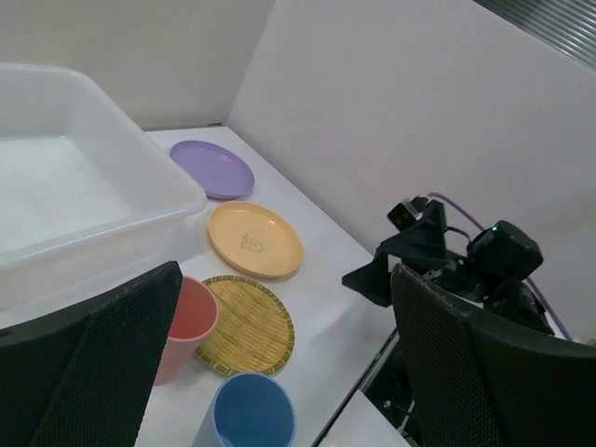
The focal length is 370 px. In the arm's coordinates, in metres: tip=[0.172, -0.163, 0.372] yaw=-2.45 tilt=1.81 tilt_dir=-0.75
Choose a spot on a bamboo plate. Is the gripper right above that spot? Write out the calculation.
Bamboo plate: at (244, 322)
Where the gripper would land: below the image
Error right in the image ≈ 0.085 m
Error up in the image ≈ 0.266 m
Image right, in the arm's axes = (cos(yaw), sin(yaw)) = (cos(-2.45), sin(-2.45)) = (-0.770, -0.638)
Image up, in the arm's axes = (-sin(yaw), cos(yaw)) = (0.638, -0.770)
Move = error right × image right + error up × image up = 0.085 × (-0.770, -0.638) + 0.266 × (0.638, -0.770) = (0.104, -0.259) m
Target = tip + move = (0.172, -0.163) + (0.104, -0.259) = (0.276, -0.422) m
Distance to move = √(0.104² + (-0.259)²) = 0.279 m
Lined up (within 0.02 m)? 0.279 ≥ 0.02, so no
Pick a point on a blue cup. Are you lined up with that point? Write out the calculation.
Blue cup: at (250, 414)
Where the gripper would land: below the image
Error right in the image ≈ 0.095 m
Error up in the image ≈ 0.097 m
Image right, in the arm's axes = (cos(yaw), sin(yaw)) = (cos(-2.45), sin(-2.45)) = (-0.770, -0.638)
Image up, in the arm's axes = (-sin(yaw), cos(yaw)) = (0.638, -0.770)
Move = error right × image right + error up × image up = 0.095 × (-0.770, -0.638) + 0.097 × (0.638, -0.770) = (-0.011, -0.135) m
Target = tip + move = (0.172, -0.163) + (-0.011, -0.135) = (0.161, -0.298) m
Distance to move = √((-0.011)² + (-0.135)²) = 0.135 m
Lined up (within 0.02 m)? 0.135 ≥ 0.02, so no
